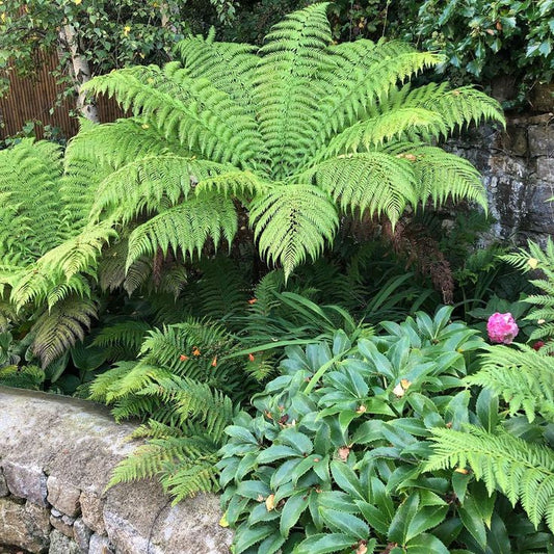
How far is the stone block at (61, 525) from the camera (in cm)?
214.6
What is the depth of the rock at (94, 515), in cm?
196.2
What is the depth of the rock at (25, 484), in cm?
218.4
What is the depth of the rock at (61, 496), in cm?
207.0
